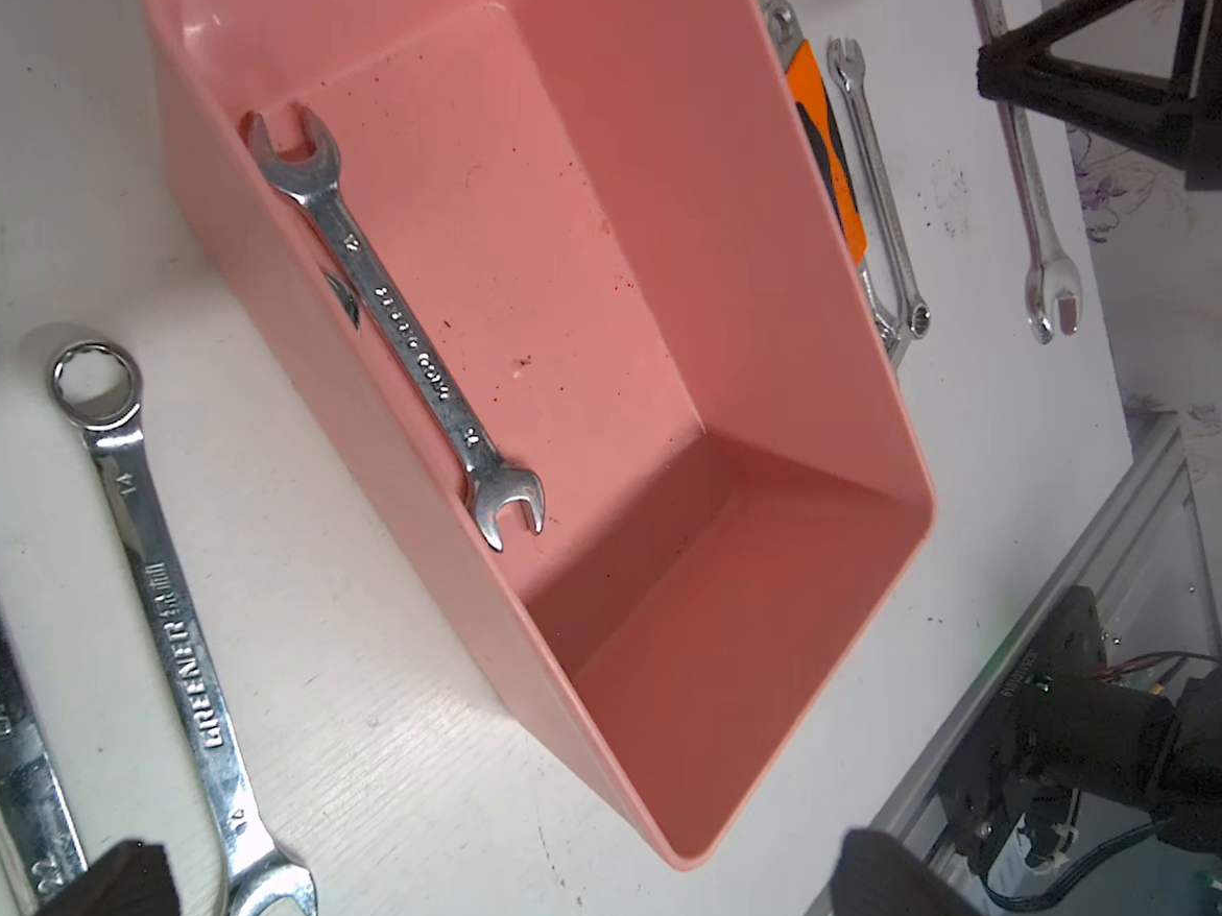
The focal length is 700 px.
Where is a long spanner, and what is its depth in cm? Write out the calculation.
Position in the image: (106, 412)
Edges: (89, 340), (267, 907)
Size in pixels = sqrt((267 - 89)^2 + (907 - 340)^2) = 594 px
Physical size: about 16.1 cm
Depth = focal length * physical size / size in pixels = 700 * 16.1 / 594 = 19.0 cm
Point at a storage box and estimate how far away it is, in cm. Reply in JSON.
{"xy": [503, 13], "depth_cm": 25.1}
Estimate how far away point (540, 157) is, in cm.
26.0
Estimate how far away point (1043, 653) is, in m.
0.45
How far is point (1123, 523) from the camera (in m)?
0.53
